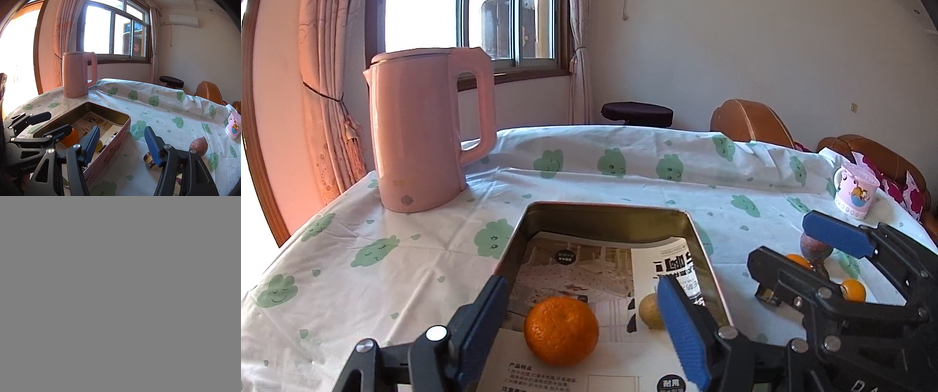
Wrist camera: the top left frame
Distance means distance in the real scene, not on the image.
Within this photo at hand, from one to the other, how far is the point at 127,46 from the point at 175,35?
55.24 inches

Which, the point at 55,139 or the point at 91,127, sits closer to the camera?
the point at 55,139

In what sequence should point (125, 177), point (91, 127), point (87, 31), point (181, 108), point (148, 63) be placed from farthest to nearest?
point (148, 63) → point (87, 31) → point (181, 108) → point (91, 127) → point (125, 177)

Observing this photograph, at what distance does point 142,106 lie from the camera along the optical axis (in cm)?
34.5

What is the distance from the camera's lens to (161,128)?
0.24m

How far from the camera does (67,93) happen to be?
38.5 centimetres

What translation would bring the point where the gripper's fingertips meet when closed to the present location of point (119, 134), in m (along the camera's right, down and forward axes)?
(-0.004, 0.022, 0.039)

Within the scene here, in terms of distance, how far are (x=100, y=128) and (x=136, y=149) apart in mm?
108

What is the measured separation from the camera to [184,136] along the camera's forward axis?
20.2cm

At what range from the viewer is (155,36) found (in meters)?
1.66

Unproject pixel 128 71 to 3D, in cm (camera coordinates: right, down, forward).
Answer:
(12.7, -60.2, 167.6)

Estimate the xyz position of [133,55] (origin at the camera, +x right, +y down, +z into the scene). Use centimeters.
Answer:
(26.1, -103.6, 176.3)

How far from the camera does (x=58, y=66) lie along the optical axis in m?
0.75

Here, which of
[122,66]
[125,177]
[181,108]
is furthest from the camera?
[122,66]

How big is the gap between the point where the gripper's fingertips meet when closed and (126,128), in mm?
66

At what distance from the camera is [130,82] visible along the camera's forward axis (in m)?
0.42

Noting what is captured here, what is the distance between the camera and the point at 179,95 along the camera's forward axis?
33.8cm

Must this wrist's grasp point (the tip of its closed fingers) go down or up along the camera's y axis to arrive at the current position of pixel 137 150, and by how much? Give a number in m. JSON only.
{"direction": "down", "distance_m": 0.063}

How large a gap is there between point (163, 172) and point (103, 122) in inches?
8.87

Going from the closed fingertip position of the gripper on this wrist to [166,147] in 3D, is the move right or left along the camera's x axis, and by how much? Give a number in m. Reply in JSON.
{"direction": "right", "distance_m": 0.040}

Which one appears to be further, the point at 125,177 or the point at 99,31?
the point at 99,31

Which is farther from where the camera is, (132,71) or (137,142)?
(132,71)

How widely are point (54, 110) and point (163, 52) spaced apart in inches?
102.49

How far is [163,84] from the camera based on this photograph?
2.10m

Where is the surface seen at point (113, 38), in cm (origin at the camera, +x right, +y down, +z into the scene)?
(-13.7, -105.8, 123.6)

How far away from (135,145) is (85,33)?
1.38 meters

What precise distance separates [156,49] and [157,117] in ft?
7.40
